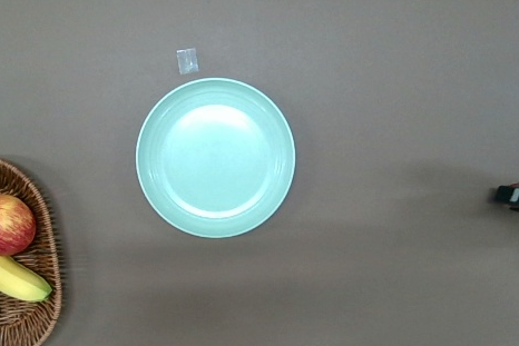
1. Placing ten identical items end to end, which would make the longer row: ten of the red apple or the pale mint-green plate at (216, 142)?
the pale mint-green plate
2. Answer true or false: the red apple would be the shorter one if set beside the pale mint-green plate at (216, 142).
true
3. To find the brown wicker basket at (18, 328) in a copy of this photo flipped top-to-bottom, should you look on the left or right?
left
